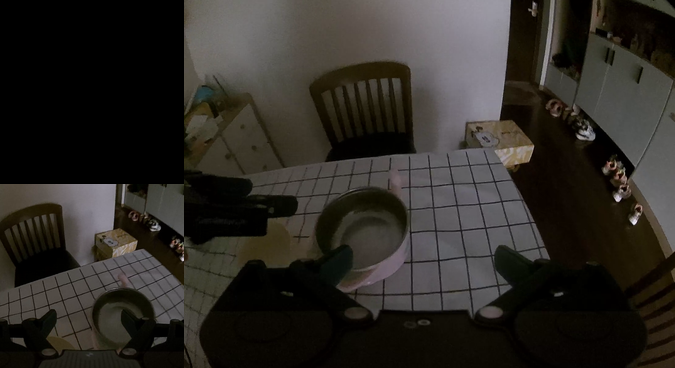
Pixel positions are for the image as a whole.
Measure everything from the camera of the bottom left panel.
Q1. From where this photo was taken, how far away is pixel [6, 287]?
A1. 108.6 centimetres.

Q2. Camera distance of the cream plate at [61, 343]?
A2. 21.9 centimetres.

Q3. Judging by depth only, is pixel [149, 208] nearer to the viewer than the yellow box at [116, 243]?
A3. No.

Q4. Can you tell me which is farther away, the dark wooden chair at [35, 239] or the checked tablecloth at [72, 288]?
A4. The dark wooden chair.

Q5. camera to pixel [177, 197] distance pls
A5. 141.2 centimetres.

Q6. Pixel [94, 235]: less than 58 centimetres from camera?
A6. No.

